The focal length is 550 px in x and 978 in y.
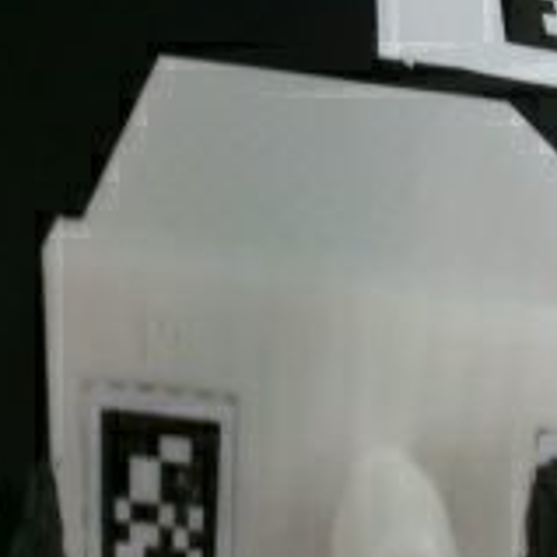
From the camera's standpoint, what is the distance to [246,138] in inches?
4.72

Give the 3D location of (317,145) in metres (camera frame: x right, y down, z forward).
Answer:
(0.008, -0.017, 0.121)

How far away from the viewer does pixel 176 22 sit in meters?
0.21

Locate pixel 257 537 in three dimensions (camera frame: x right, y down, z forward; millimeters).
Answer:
(-4, 25, 95)

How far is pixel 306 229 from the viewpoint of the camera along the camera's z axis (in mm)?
95

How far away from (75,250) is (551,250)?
0.266 feet

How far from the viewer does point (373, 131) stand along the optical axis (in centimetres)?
13.2

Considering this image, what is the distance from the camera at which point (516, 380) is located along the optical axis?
0.09 meters

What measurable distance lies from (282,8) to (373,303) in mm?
149

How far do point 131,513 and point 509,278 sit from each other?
6.6 cm

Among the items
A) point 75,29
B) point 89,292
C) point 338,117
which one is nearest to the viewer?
point 89,292

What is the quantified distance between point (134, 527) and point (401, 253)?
5.2 centimetres

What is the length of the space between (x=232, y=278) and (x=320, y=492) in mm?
26

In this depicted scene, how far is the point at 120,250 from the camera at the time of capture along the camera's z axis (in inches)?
3.33

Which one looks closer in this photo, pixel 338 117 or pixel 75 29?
pixel 338 117

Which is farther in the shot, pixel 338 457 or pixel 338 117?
pixel 338 117

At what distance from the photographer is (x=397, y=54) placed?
0.22 meters

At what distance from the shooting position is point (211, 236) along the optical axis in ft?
0.29

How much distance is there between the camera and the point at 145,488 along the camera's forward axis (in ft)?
0.30

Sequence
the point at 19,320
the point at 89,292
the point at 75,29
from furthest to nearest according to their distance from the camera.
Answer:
the point at 75,29 → the point at 19,320 → the point at 89,292

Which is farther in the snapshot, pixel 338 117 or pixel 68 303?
pixel 338 117

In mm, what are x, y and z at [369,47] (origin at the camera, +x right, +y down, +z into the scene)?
(36, -51, 217)
